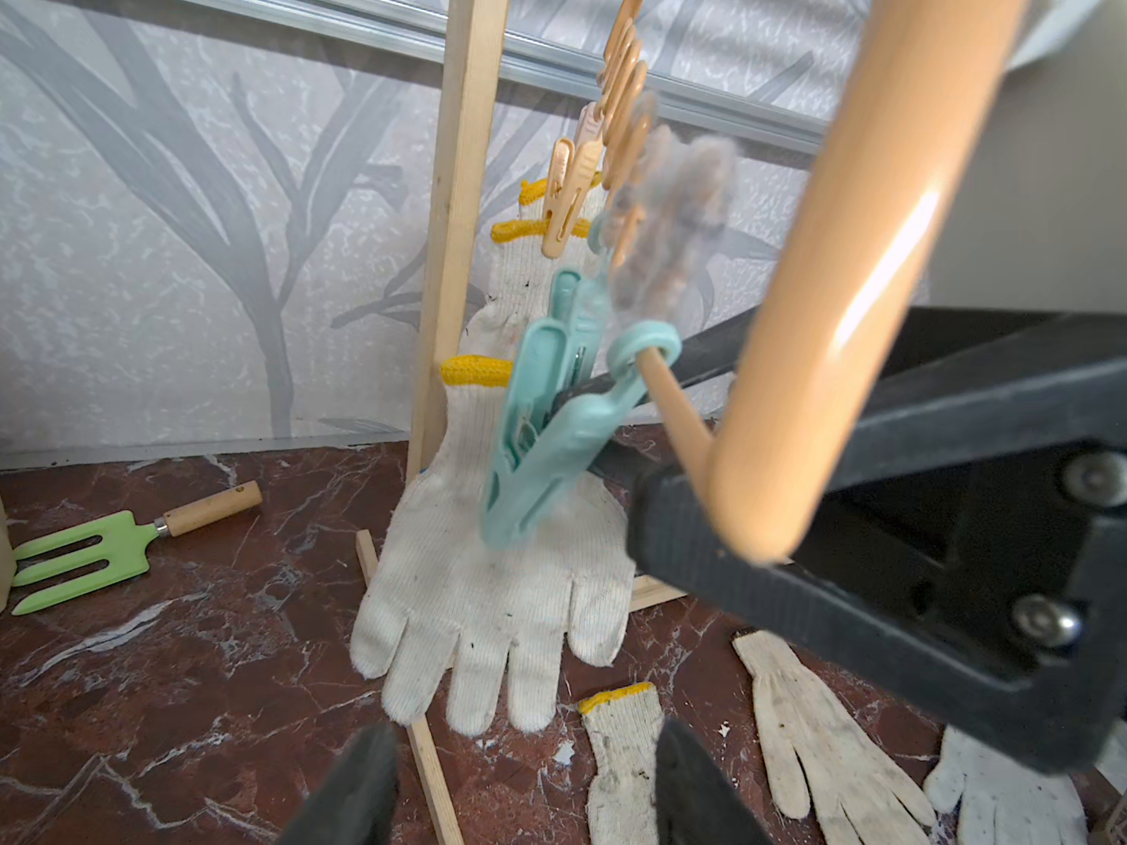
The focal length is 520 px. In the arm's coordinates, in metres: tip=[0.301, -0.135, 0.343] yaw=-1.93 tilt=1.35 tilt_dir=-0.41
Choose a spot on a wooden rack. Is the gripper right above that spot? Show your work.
Wooden rack: at (462, 156)
Going straight down, the gripper lands at: (523, 748)
Gap right in the picture ≈ -0.035 m
Gap up in the picture ≈ 0.161 m
Picture right, in the arm's axes = (cos(yaw), sin(yaw)) = (cos(-1.93), sin(-1.93)) = (-0.352, -0.936)
Picture up, in the arm's axes = (-sin(yaw), cos(yaw)) = (0.936, -0.352)
Move = gap right × picture right + gap up × picture up = -0.035 × (-0.352, -0.936) + 0.161 × (0.936, -0.352) = (0.163, -0.024) m
New position = tip + move = (0.301, -0.135) + (0.163, -0.024) = (0.464, -0.159) m
Length of the move = √(0.163² + (-0.024)²) = 0.165 m
Lined up (within 0.02 m)? 0.165 ≥ 0.02, so no
